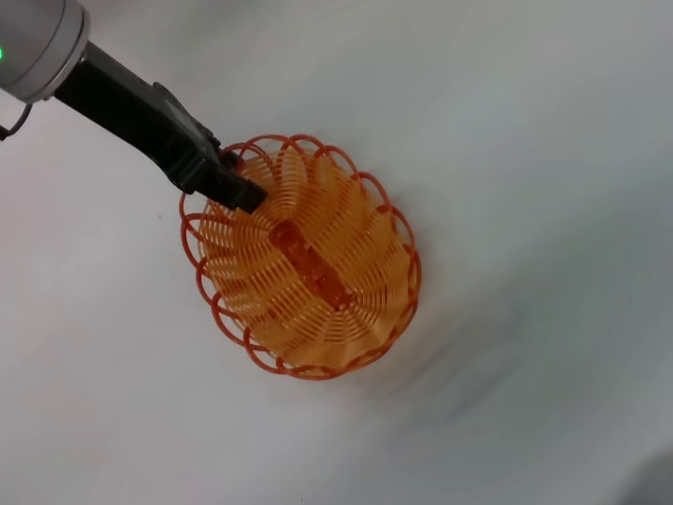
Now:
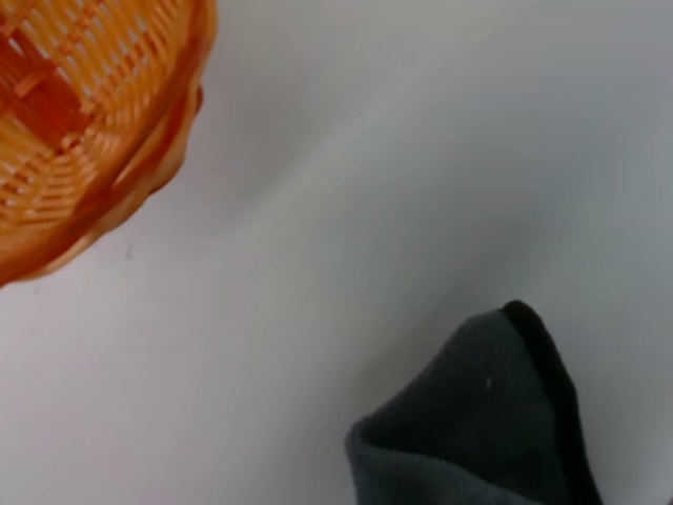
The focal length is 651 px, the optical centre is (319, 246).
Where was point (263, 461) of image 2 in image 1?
out of view
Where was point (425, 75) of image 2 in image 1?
[592, 255]
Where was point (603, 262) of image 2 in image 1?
out of view
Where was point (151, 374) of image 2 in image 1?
[356, 455]
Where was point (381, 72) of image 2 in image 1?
[556, 247]
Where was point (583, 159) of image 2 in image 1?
out of view
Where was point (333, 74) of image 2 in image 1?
[517, 243]
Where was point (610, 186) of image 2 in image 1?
out of view
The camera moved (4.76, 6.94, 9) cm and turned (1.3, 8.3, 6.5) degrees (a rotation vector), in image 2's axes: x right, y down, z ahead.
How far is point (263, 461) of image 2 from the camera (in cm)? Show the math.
Match in image 1: out of view, so can't triangulate
Depth by eye ≈ 24.6 cm
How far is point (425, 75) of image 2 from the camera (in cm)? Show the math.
Match in image 1: (592, 255)
Lens distortion: small
With the camera's turn undone = (592, 255) rotated by (-1.3, -8.3, -6.5) degrees = (487, 245)
Parallax in y = 245 − 75 = 170 px
Pixels from centre = 245 − 246 = -1 px
Depth = (focal length × move down − pixels from centre × move ahead) / parallax = (651 × 6.94 − (-1) × 9) / 170 = (4517.94 − (-9)) / 170 = 4526.94 / 170 = 26.6 cm
